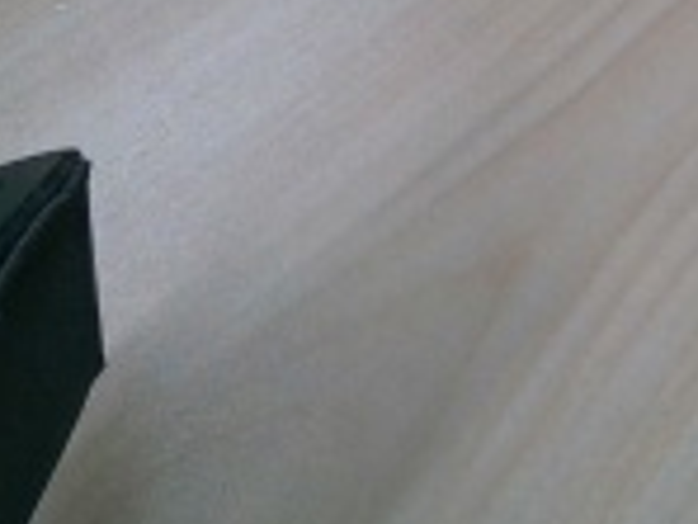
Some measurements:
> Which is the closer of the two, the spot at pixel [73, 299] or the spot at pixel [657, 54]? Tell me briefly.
It looks like the spot at pixel [73, 299] is nearer.
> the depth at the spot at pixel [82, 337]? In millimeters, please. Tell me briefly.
95 millimetres, roughly.
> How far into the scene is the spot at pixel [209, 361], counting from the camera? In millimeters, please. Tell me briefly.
I'd estimate 133 millimetres.
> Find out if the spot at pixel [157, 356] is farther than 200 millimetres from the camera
No
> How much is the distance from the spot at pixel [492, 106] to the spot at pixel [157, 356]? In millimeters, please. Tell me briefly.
Roughly 61 millimetres in a straight line.
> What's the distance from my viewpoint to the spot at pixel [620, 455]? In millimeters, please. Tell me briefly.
The depth is 140 millimetres.
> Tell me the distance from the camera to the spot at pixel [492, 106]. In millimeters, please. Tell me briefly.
I'd say 152 millimetres.
